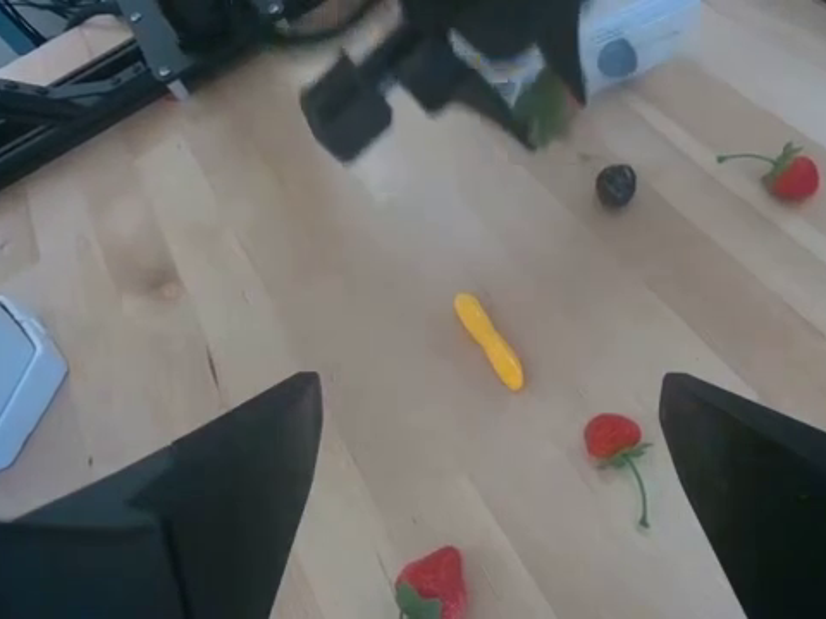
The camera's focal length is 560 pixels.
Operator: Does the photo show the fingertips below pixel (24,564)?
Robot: no
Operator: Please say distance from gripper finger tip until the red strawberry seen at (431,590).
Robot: 16.3 cm
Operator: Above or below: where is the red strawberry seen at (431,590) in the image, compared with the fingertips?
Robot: below
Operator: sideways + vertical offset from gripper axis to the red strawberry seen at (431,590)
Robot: 2.0 cm to the left, 14.0 cm down
